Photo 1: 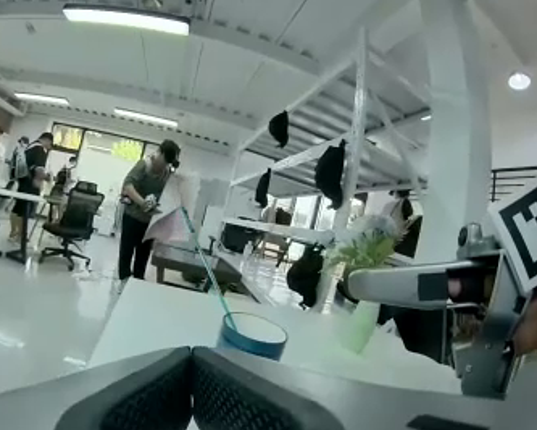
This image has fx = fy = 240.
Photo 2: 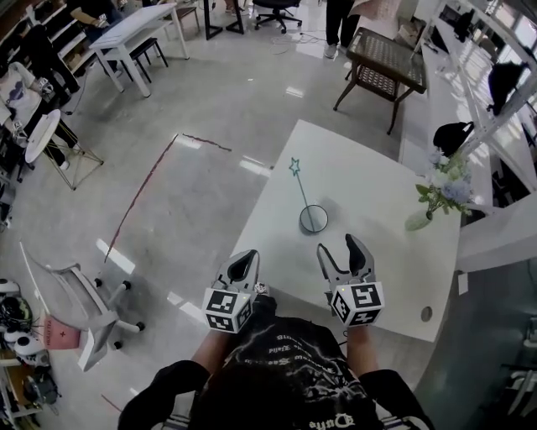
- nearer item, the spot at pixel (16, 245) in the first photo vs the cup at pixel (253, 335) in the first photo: The cup at pixel (253, 335) in the first photo
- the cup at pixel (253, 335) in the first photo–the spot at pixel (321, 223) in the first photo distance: 4.78 m
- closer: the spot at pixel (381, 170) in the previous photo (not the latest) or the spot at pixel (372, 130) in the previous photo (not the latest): The spot at pixel (381, 170) in the previous photo (not the latest)
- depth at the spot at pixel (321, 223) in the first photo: 4.93 m
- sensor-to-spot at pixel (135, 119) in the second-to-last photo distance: 4.39 m
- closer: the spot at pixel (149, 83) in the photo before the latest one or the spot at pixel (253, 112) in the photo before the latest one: The spot at pixel (149, 83) in the photo before the latest one
